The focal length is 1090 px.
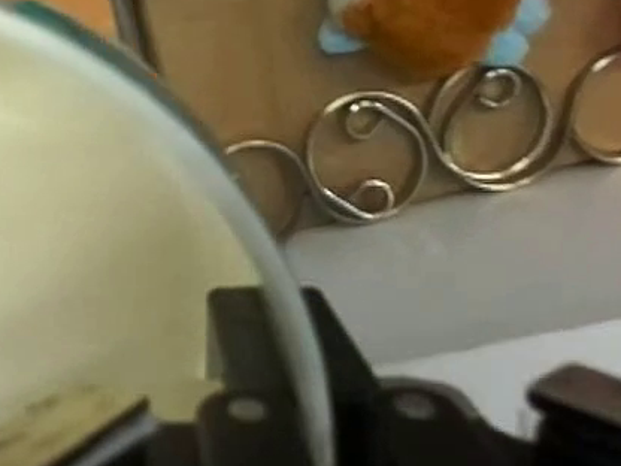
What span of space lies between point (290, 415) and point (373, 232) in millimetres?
207

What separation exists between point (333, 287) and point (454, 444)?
17.4 cm

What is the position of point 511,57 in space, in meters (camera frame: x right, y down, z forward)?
(0.054, -0.049, 0.320)

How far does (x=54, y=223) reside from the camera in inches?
6.77

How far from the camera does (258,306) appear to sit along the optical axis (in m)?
0.16

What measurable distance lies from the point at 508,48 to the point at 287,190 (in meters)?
0.07

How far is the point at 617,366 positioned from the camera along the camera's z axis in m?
0.26

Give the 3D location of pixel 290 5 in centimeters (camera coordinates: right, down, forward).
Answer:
(-0.6, -6.4, 31.4)

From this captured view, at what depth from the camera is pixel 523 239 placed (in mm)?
310

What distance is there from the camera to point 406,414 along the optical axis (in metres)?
0.13

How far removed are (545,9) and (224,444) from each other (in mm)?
224

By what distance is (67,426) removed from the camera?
11.8cm

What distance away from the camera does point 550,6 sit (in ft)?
1.07

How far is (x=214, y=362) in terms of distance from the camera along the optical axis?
15.2cm

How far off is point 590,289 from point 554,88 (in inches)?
3.40

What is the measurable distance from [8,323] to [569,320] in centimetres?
13.4

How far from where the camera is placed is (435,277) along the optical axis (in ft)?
0.97

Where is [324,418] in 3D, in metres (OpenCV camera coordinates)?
(0.001, 0.023, 0.138)
